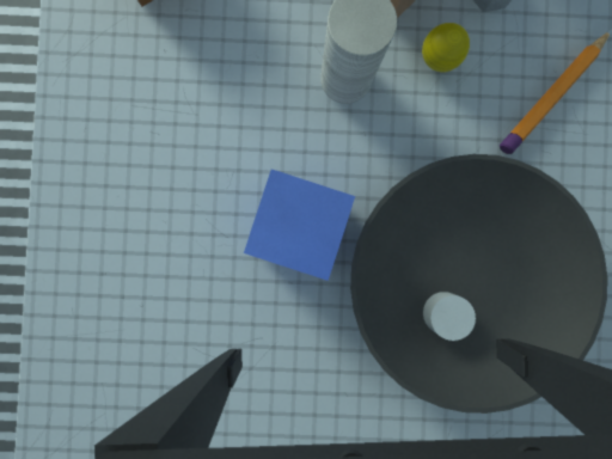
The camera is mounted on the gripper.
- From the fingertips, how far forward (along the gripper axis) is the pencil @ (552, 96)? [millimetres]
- 83 millimetres
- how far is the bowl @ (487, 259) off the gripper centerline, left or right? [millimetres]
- 90 millimetres to the right
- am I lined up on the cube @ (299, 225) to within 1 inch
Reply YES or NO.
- NO
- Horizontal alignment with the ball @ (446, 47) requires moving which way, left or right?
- right
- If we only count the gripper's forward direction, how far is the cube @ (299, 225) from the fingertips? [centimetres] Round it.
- 4 centimetres
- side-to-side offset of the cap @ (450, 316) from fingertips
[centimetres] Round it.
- 6 centimetres to the right
